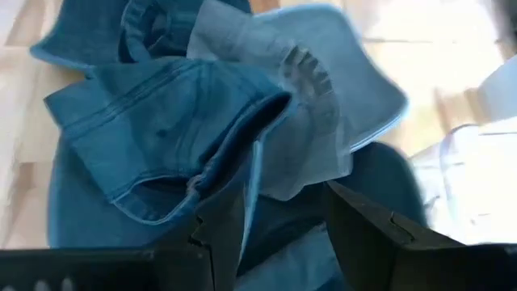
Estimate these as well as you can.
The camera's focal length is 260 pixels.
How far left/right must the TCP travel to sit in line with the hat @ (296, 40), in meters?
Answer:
Right by 0.025 m
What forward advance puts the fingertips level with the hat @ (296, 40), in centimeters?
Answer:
About 20.6 cm
